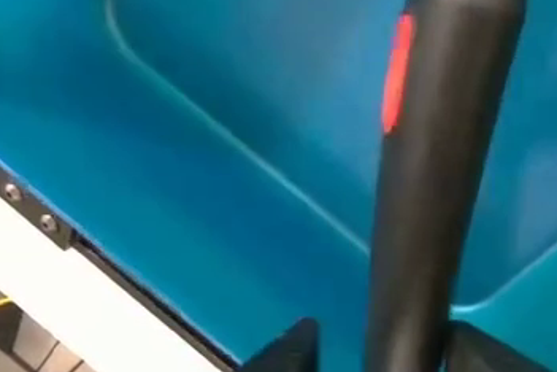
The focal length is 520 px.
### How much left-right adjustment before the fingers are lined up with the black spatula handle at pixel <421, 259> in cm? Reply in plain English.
Looks like 0.5 cm right.

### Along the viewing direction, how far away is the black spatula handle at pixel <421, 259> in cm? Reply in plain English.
That's 9.2 cm.

